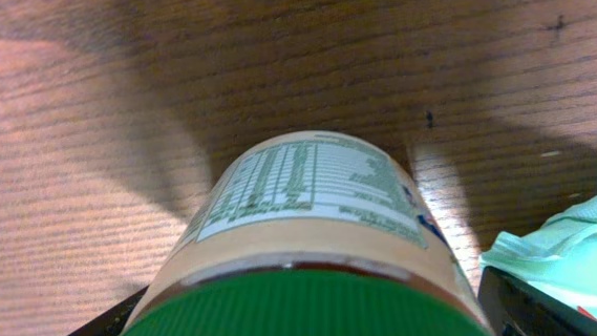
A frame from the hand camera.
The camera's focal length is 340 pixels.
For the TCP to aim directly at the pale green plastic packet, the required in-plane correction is 0.07m to the right and 0.01m up.
